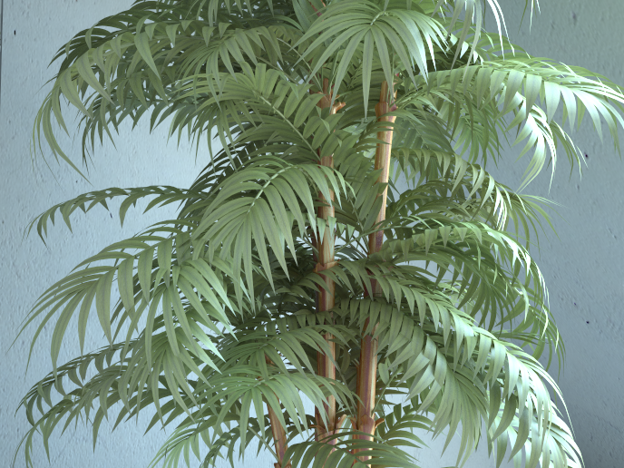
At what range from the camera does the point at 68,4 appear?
2.15 metres

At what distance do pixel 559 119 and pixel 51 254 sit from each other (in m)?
1.36

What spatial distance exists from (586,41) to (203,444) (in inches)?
57.8

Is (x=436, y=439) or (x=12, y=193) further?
(x=436, y=439)

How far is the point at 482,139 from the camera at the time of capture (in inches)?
60.8

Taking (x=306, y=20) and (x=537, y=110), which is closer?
(x=537, y=110)

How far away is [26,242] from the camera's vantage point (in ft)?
6.80

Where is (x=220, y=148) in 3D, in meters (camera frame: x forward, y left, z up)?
(2.34, 0.27, 0.25)

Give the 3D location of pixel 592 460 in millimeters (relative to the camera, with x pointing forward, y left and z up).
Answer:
(2927, -1025, -826)

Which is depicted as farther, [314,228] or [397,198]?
[397,198]

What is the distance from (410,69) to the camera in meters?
0.87

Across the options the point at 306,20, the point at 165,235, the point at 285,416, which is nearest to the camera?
the point at 306,20

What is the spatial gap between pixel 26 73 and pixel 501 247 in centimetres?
143

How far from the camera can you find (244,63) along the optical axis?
1.00m

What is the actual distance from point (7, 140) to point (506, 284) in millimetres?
1406

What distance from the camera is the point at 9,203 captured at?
2.06 m

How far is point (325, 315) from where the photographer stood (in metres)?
1.20

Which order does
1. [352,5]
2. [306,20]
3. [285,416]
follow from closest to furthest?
[352,5], [306,20], [285,416]

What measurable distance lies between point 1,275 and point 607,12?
1577 millimetres

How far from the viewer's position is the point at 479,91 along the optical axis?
980 mm

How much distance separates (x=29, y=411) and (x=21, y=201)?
0.90m

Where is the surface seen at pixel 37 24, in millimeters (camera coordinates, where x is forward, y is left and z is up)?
(2110, 718, 547)

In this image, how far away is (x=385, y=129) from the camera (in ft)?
4.09
